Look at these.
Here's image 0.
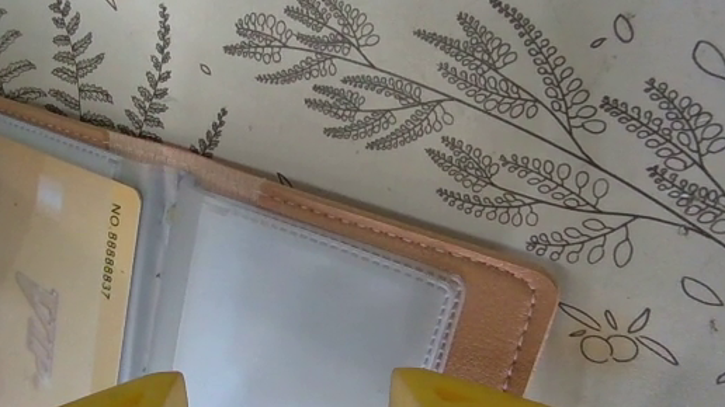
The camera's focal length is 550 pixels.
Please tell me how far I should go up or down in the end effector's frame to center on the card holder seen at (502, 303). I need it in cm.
0.9 up
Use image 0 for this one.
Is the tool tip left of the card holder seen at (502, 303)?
yes
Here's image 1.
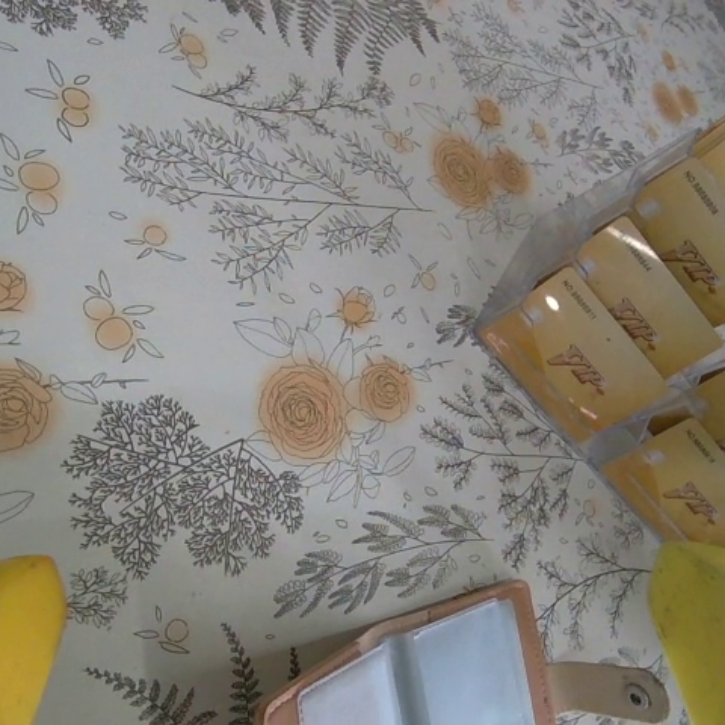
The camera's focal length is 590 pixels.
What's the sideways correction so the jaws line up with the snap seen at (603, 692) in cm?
10.8 to the right
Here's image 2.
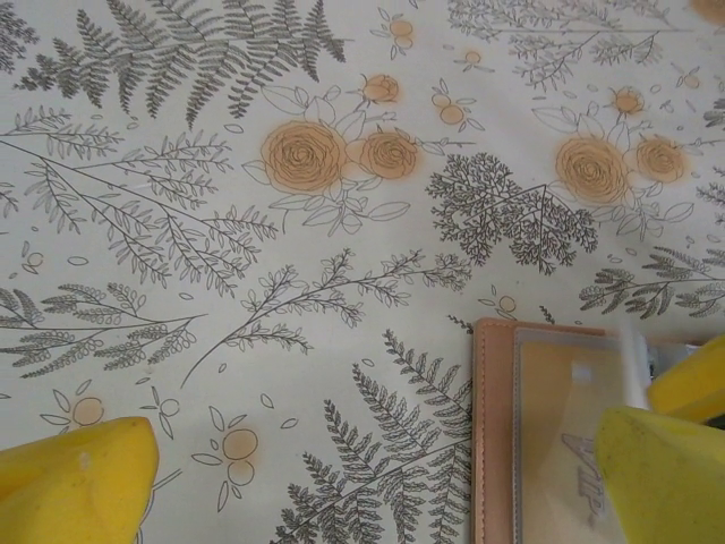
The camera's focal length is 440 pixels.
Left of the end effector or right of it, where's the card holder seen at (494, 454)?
right
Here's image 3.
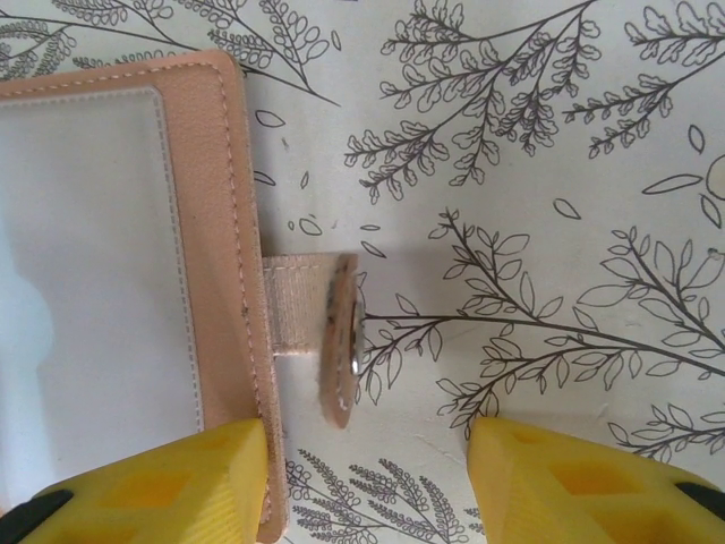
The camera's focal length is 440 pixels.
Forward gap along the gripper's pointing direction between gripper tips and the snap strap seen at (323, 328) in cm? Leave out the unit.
1.1
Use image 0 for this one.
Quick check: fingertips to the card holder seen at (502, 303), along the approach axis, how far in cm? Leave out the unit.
1.3
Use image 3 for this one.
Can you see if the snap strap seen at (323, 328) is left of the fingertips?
yes
